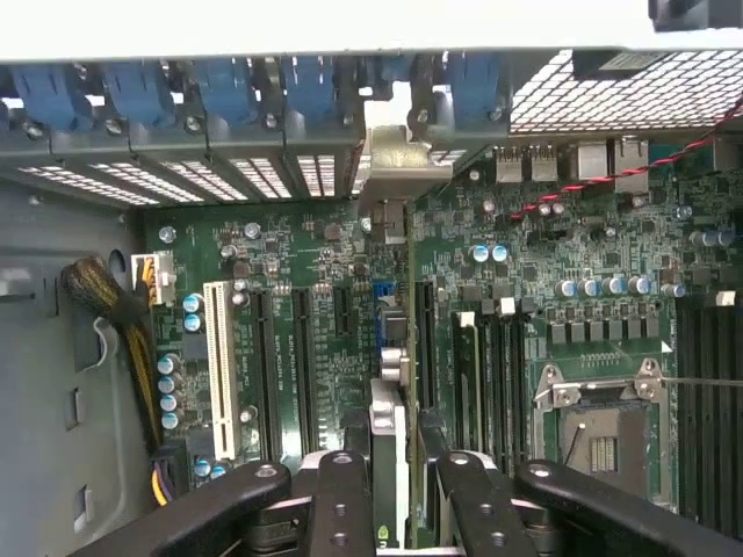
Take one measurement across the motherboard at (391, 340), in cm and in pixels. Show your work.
Actual span ≈ 27.8 cm
Opposite edges: (157, 348), (678, 332)
Span in pixels = √((678 - 157)² + (348 - 332)²) = 521 px
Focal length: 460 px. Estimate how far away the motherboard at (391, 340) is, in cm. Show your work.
Depth = focal length × actual span / span in pixels = 460 × 27.8 / 521 = 24.5 cm
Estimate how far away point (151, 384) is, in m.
0.221
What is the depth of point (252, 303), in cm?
22.5
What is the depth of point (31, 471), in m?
0.147
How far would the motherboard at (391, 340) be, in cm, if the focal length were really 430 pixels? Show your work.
Depth = focal length × actual span / span in pixels = 430 × 27.8 / 521 = 22.9 cm
